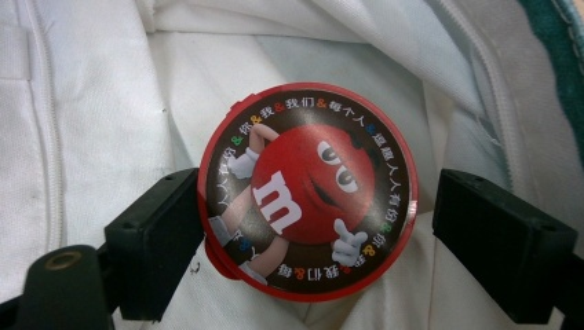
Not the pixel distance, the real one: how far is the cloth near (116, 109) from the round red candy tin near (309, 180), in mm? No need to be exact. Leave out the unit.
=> 123
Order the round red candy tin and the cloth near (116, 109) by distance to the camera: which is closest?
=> round red candy tin
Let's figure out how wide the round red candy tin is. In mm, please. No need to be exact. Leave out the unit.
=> 62
